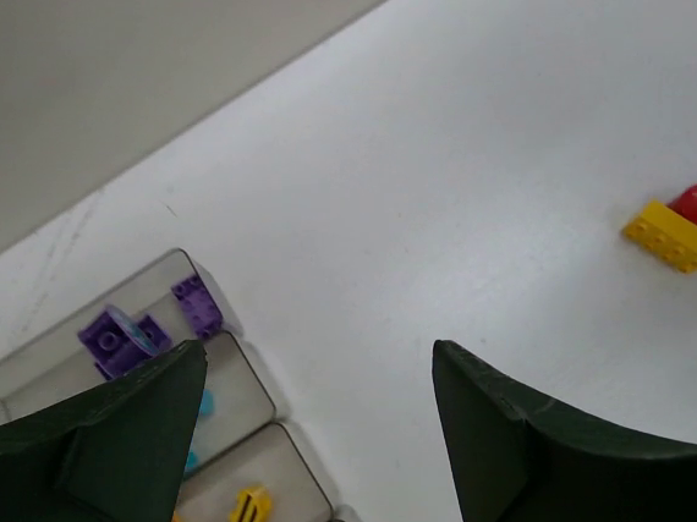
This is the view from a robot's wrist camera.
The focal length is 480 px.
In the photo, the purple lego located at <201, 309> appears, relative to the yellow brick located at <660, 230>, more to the left.
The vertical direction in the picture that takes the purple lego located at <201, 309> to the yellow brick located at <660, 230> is up.
